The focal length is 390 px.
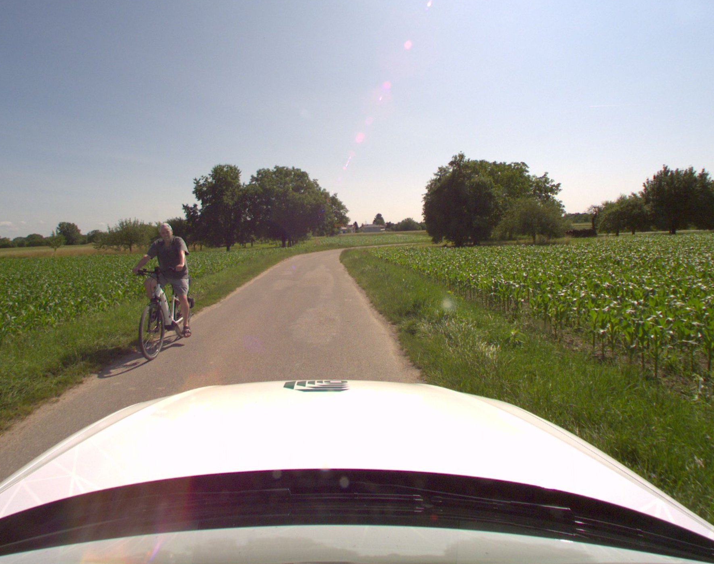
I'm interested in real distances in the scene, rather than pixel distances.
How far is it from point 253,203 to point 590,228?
46.7 metres

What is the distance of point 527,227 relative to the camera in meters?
37.4

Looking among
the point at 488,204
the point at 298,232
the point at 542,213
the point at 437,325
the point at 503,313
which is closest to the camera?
the point at 437,325

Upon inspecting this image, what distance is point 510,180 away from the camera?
4565cm

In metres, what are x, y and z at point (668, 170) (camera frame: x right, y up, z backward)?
(42.31, 15.35, -57.85)

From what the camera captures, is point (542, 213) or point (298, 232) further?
point (298, 232)

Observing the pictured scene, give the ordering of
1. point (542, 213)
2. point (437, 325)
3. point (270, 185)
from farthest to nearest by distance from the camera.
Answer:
point (270, 185)
point (542, 213)
point (437, 325)

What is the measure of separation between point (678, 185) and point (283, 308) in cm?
6553

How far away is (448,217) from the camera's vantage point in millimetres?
41839

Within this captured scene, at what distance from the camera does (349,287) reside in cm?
1133

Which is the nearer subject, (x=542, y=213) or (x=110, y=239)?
(x=542, y=213)

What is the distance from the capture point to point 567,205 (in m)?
60.9

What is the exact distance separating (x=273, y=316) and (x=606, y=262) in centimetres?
1645

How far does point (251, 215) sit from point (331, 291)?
47914mm

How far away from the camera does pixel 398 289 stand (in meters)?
8.75

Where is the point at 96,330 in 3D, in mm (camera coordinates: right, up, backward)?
(-3997, -750, -5673)

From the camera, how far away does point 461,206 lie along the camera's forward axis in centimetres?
4152

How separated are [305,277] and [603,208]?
65774mm

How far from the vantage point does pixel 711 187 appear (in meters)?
55.7

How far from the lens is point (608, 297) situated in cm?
787

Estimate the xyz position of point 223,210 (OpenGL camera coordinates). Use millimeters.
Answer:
(-19852, 10326, -54837)

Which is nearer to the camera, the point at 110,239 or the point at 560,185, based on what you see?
the point at 110,239

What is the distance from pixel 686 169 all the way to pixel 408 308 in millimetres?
66489
